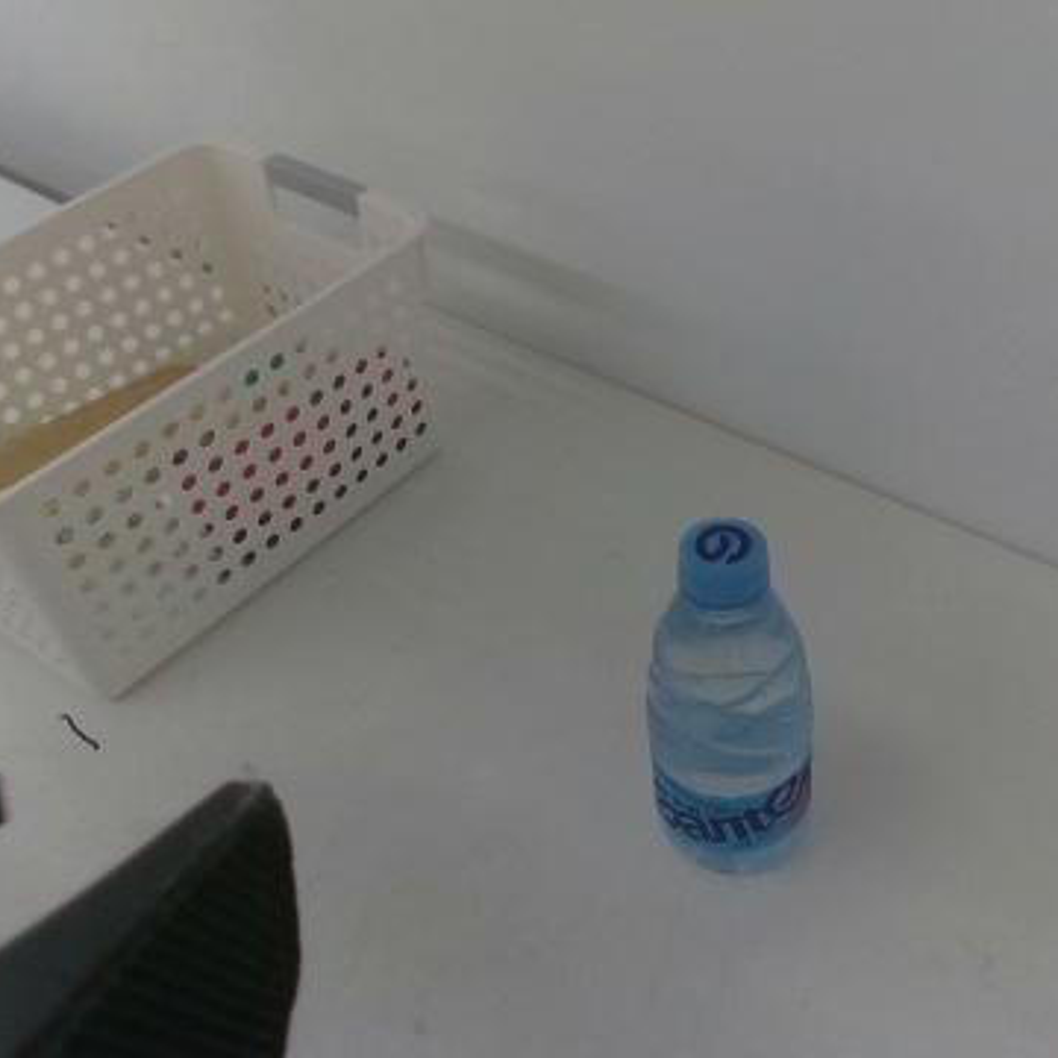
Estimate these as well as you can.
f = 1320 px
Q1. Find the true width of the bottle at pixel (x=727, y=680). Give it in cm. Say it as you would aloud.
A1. Six centimetres

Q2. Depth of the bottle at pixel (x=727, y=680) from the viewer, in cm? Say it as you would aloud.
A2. Forty-six centimetres

